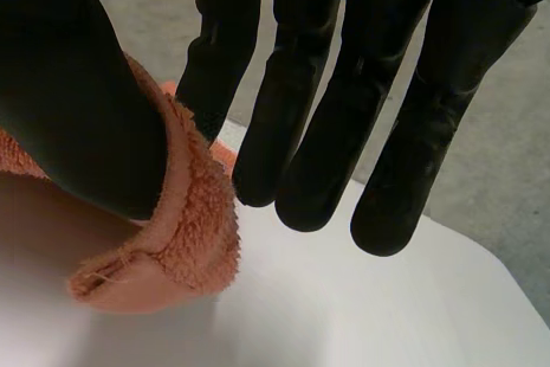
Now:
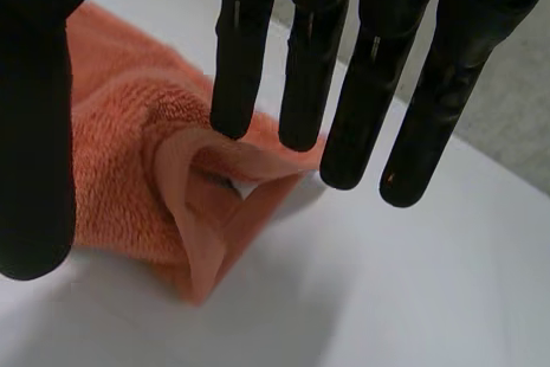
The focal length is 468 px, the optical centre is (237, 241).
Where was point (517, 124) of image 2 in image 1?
[437, 180]
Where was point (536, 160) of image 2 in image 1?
[460, 210]
